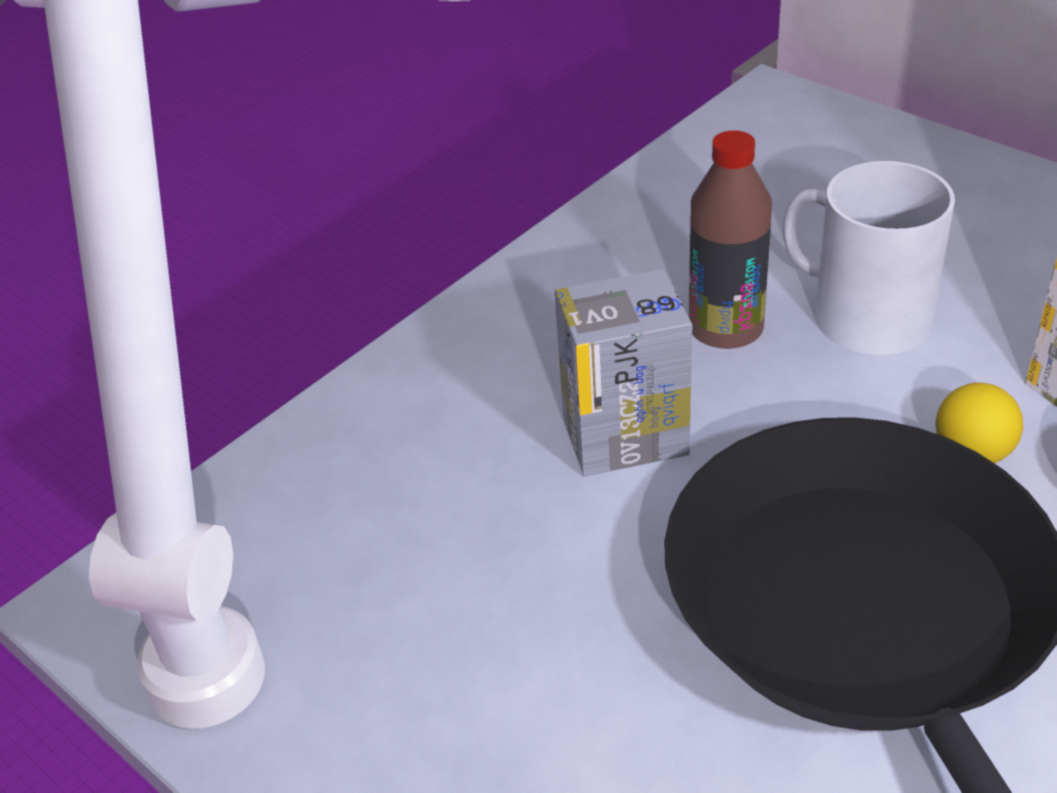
Give me the range from the camera to the pan at pixel 868,578. Reply in plain English.

The distance from the camera to the pan at pixel 868,578 is 84.2 centimeters.

Under 120 centimeters from the camera, the mug at pixel 874,263? (Y/N)

Y

Tell me if the ball at pixel 981,419 is beyond 51 centimeters from the camera. (Y/N)

Y

Tell me how far into the scene the bottle at pixel 729,246 sits, measured from the camera. Reply in plain English.

Along the camera's viewing axis, the bottle at pixel 729,246 is 95.5 centimeters out.

Give an estimate of the distance between the mug at pixel 874,263 and the ball at pixel 981,419. Reply in plain English.

distance from the mug at pixel 874,263 to the ball at pixel 981,419 is roughly 14.3 centimeters

